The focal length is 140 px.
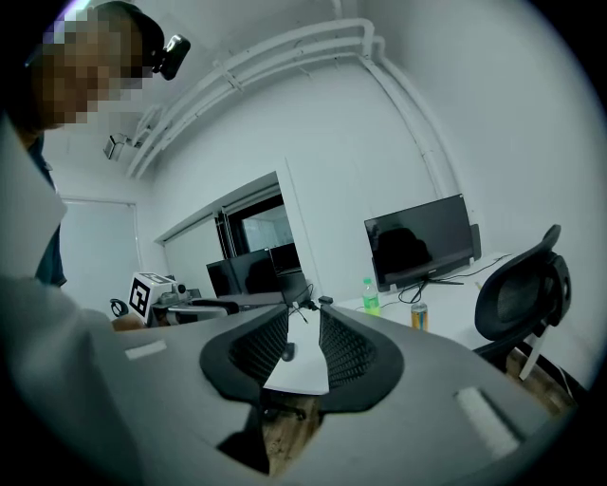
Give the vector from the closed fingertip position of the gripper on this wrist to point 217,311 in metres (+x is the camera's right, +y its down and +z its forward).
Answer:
(-0.121, 0.056, 0.076)

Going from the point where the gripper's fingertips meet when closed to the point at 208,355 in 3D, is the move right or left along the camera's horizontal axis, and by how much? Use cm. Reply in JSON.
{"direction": "left", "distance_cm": 3.4}

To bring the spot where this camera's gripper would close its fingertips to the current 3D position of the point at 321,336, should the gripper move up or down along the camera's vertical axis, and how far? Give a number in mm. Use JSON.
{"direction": "down", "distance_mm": 24}

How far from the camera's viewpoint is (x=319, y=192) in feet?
3.198

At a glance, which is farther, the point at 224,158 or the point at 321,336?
the point at 224,158

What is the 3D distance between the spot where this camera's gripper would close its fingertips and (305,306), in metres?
0.844

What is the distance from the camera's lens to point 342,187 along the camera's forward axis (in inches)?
36.76

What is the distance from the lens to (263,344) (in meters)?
0.080

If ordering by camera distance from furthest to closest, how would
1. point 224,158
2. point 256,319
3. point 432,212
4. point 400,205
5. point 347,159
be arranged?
point 224,158
point 347,159
point 400,205
point 432,212
point 256,319

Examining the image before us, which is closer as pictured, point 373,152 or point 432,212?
point 432,212

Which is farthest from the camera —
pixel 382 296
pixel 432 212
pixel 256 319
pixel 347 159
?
pixel 347 159

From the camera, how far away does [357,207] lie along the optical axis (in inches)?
36.05

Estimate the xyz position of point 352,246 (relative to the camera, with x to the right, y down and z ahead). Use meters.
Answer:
(0.329, 0.046, 0.931)

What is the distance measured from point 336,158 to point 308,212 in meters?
0.437

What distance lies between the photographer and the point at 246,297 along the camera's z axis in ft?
2.976

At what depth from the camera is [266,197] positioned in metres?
1.282

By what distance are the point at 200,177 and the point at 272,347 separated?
1.757m

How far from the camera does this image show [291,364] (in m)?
0.452

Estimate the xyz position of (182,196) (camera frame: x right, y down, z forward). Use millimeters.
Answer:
(-1411, -496, 1348)

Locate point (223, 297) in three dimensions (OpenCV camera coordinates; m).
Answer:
(-0.620, 0.451, 0.983)

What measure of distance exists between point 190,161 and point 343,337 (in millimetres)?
2105

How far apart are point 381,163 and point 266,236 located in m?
1.133

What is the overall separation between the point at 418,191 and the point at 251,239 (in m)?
1.481

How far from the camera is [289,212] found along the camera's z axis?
1.018 m

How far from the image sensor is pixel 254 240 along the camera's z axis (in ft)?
4.559

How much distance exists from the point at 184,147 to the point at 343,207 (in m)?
2.153

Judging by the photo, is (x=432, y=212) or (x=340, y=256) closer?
(x=432, y=212)
